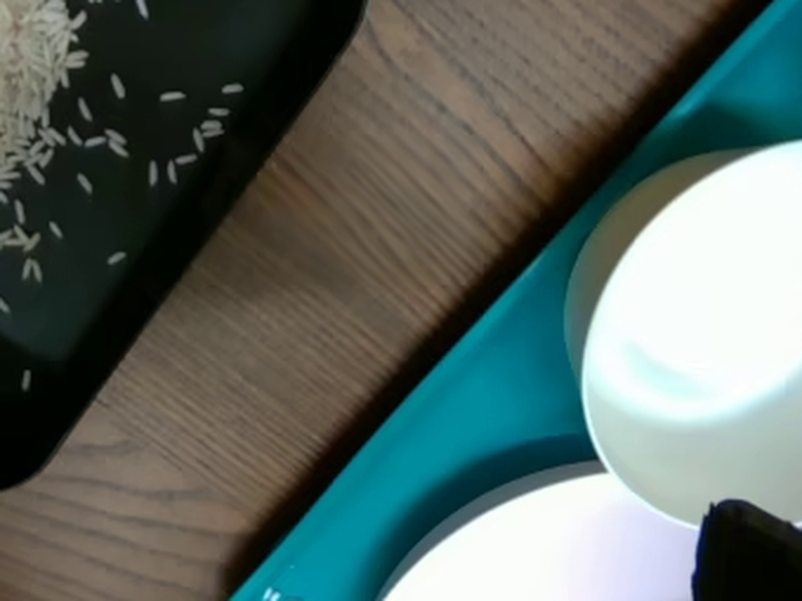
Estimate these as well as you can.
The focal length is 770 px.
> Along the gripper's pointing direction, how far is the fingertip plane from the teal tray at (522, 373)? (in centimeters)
Around 14.7 centimeters to go.
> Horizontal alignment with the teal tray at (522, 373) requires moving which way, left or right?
My answer: right.
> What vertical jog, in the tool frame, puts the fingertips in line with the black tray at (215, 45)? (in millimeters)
The gripper should go 31 millimeters up.
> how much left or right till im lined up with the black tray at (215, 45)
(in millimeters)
Maybe 34 millimeters left.
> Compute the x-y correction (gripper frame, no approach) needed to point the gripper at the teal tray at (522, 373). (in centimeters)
Shift 6.4 centimeters right and 7.8 centimeters down.
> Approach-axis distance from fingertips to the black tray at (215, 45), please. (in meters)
Approximately 0.152 meters.
